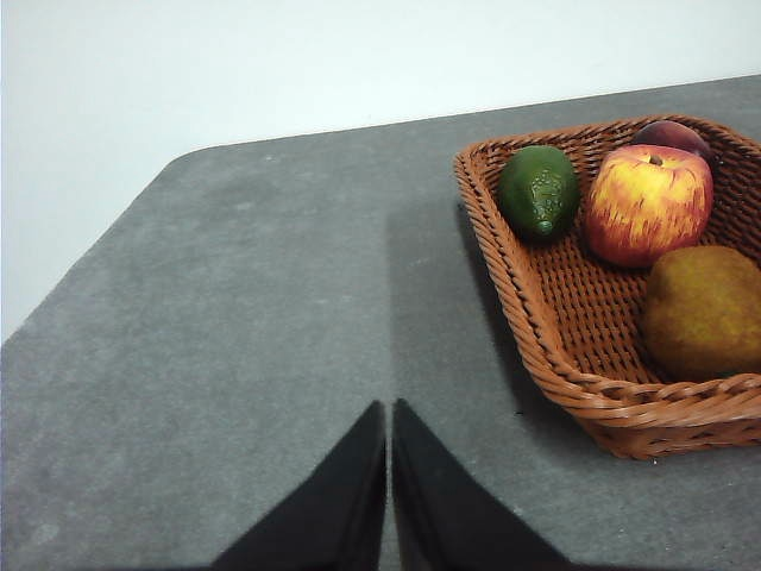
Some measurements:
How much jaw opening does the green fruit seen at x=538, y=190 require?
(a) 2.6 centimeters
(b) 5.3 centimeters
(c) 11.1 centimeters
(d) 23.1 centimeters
(b)
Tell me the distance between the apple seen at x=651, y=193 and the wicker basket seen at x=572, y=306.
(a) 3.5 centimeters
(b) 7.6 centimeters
(b)
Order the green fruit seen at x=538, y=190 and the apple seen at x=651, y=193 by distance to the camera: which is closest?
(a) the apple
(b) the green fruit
(a)
